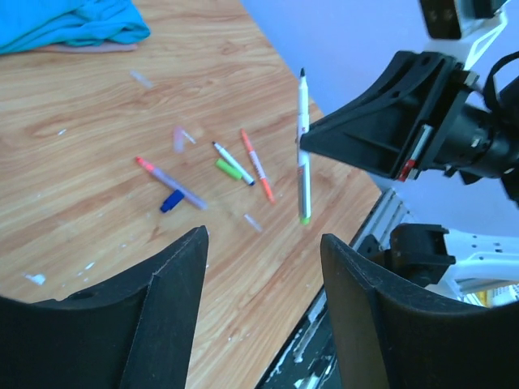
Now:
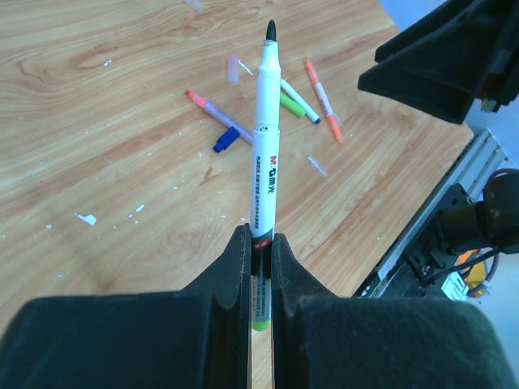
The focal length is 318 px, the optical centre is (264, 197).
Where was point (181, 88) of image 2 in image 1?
[131, 155]
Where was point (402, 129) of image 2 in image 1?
[324, 189]
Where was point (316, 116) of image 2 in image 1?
[251, 179]
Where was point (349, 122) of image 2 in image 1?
[279, 184]
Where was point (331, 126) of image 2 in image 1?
[264, 188]
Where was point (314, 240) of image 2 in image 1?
[251, 289]
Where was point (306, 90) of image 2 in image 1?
[241, 157]
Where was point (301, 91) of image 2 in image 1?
[237, 157]
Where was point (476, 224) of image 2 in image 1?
[385, 269]
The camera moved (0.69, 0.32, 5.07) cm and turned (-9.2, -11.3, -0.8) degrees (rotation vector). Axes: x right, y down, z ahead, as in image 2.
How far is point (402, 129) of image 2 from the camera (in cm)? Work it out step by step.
Same point in image 1: (324, 189)
Lens distortion: small
With the camera's turn undone = (324, 189) rotated by (9.2, 11.3, 0.8) degrees = (395, 136)
Disparity in x = 395 − 402 = -7 px, too small to triangulate
Depth ≈ 50.2 cm
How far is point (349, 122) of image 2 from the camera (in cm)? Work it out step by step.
Same point in image 1: (279, 184)
Lens distortion: small
With the camera's turn undone = (279, 184) rotated by (9.2, 11.3, 0.8) degrees = (345, 131)
Disparity in y = 131 − 122 = 9 px, too small to triangulate
Depth ≈ 44.8 cm
